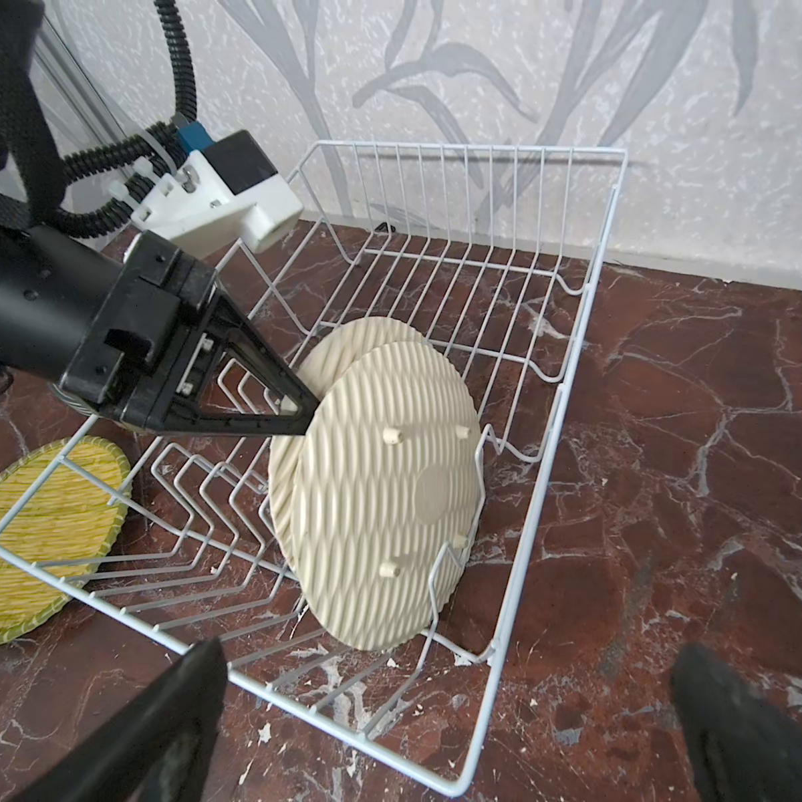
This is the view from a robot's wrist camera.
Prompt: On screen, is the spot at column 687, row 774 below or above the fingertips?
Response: below

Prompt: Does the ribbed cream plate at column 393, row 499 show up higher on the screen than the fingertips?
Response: yes

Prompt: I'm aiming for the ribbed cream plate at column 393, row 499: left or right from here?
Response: left

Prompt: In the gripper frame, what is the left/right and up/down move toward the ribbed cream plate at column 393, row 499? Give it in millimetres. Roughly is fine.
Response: 31 mm to the left / 73 mm down

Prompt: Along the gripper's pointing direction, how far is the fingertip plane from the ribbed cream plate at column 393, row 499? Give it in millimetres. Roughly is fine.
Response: ~146 mm

